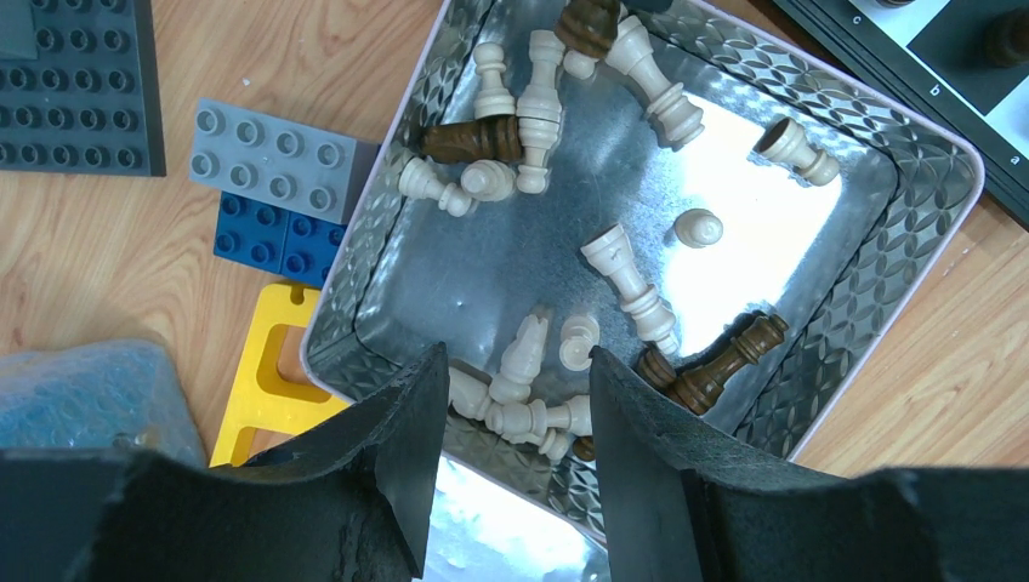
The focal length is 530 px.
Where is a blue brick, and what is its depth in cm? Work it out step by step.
Position in the image: (251, 221)
Edge pixels: (217, 223), (284, 242)
Span in the image = √((284 - 217)² + (242 - 223)²) = 70 px
Physical span ≈ 3.1 cm
Distance = focal length × physical span / span in the image = 530 × 3.1 / 70 = 23.5 cm
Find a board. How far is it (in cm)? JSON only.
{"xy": [909, 47], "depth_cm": 17.2}
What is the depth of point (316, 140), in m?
0.189
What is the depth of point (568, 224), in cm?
21.7
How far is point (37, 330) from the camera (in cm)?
26.8
